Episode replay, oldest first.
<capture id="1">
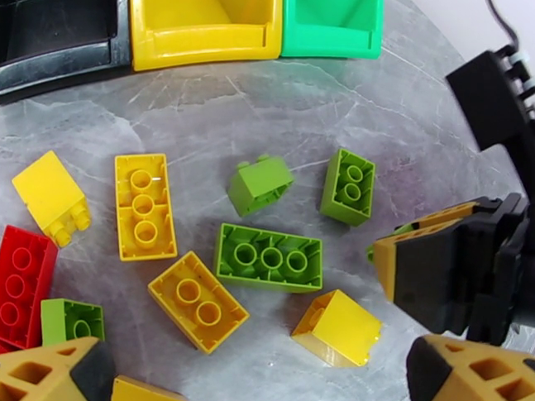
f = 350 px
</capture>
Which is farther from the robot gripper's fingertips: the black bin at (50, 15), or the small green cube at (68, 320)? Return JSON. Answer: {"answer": "black bin"}
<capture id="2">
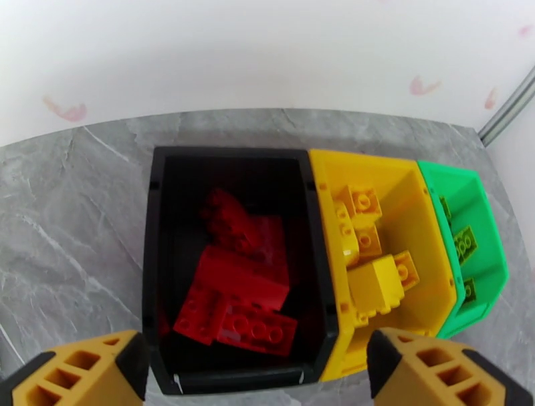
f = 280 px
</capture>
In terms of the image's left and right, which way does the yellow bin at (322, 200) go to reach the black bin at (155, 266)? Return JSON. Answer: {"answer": "left"}
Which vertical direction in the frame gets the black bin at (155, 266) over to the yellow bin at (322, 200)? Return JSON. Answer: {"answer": "up"}
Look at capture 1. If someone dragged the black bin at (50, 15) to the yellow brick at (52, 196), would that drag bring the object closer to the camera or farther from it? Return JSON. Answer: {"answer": "closer"}
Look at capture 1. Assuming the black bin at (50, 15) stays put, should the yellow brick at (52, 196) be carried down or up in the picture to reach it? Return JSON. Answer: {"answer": "up"}
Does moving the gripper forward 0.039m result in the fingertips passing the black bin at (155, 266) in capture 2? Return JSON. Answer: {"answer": false}
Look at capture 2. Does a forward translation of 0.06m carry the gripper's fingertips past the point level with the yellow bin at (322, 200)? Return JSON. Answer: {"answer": false}
